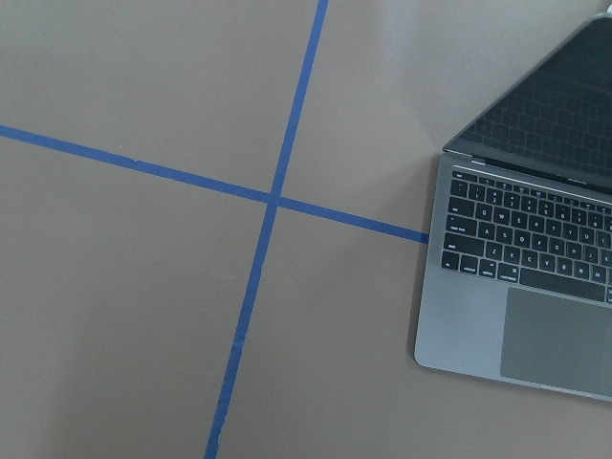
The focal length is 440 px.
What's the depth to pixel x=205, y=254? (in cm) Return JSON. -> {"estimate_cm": 40.9}
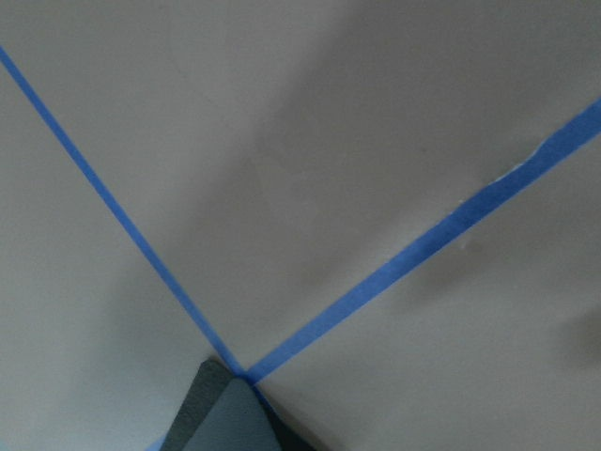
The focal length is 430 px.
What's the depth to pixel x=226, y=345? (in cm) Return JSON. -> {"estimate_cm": 28.5}
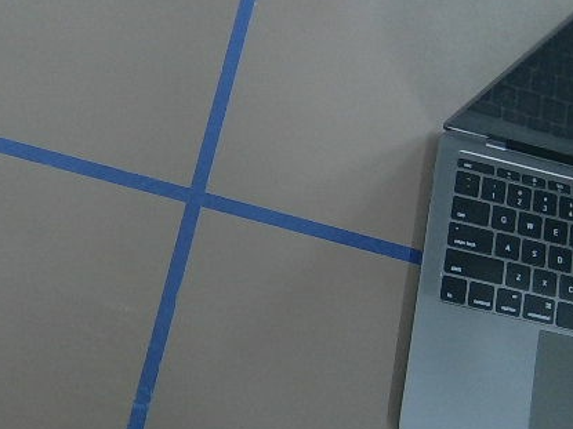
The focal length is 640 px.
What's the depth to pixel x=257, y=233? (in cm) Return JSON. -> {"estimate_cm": 42.4}
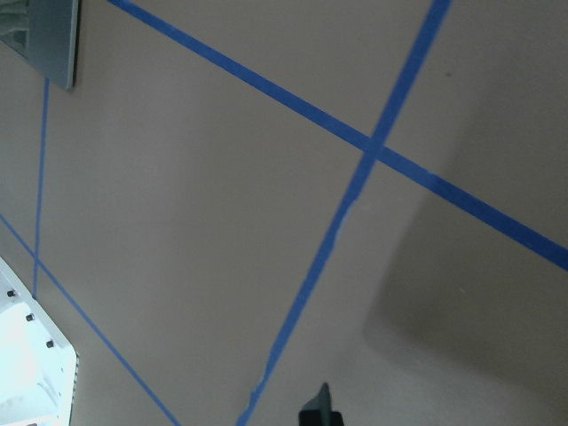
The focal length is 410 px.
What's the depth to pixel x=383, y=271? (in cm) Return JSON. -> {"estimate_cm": 27.7}
